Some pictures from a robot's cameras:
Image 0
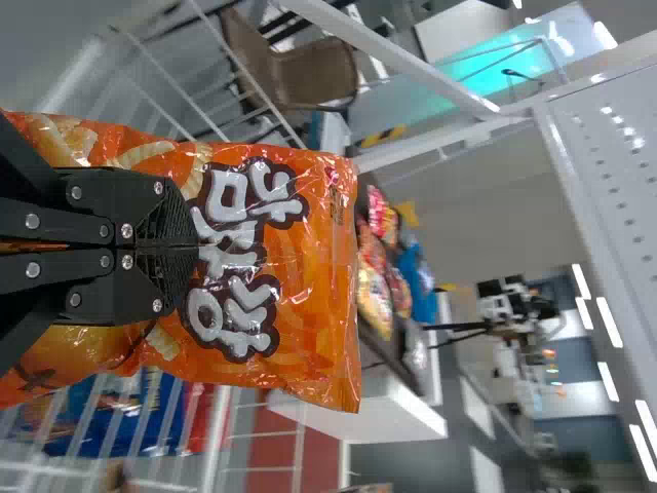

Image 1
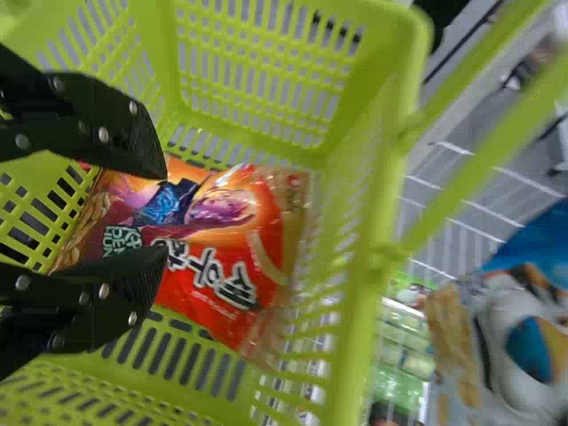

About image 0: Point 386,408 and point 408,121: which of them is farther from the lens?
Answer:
Point 408,121
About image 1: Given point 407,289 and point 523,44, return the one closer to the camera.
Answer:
Point 523,44
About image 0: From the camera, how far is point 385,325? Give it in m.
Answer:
1.25 m
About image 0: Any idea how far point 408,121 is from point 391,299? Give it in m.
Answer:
1.33 m
